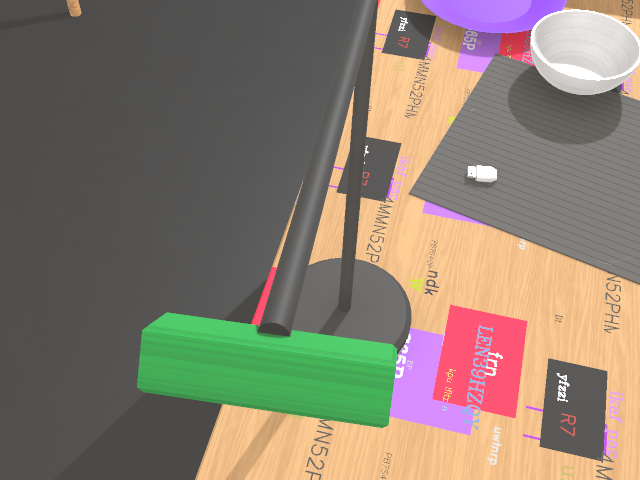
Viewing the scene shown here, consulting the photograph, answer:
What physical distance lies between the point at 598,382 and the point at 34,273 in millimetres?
1196

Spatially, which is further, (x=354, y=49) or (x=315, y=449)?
(x=315, y=449)

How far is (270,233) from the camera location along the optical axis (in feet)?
5.564

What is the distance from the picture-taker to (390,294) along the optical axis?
779 millimetres

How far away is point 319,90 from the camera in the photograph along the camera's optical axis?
196.0 centimetres

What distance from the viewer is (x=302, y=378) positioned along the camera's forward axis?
0.957 ft

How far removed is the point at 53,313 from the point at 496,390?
1.061 metres

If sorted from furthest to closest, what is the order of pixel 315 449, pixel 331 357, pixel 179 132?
pixel 179 132, pixel 315 449, pixel 331 357

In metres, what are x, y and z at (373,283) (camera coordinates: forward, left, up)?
(0.787, -0.050, -0.041)

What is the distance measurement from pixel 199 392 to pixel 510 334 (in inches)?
20.75

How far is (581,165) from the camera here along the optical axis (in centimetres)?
90.6

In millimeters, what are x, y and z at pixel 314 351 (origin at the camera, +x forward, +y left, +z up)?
(291, 2, -39)

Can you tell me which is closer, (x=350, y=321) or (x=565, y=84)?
(x=350, y=321)

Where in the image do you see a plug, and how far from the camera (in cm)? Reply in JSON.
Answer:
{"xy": [482, 173], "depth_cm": 88.6}

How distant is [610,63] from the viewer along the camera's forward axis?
3.255 ft

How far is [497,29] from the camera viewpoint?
40.27 inches

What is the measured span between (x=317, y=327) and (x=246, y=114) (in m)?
1.219

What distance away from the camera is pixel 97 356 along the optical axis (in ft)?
4.980
